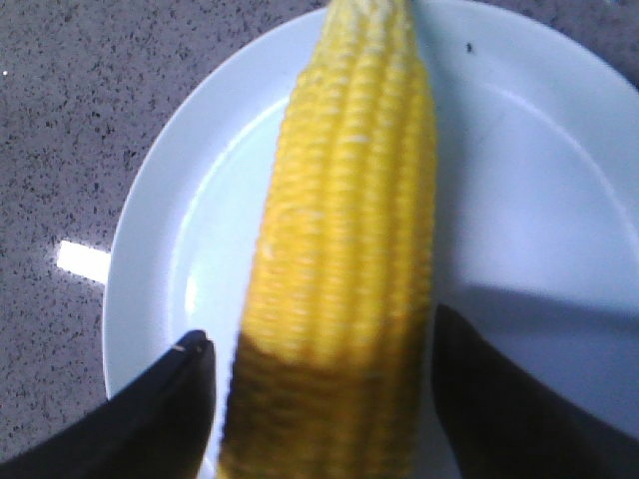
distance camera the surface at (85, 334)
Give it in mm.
Approx. 215 mm.
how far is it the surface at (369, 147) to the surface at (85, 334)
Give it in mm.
Approx. 166 mm.
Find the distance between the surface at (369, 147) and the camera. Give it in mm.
Approx. 112 mm.
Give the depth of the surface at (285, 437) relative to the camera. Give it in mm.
Approx. 103 mm.
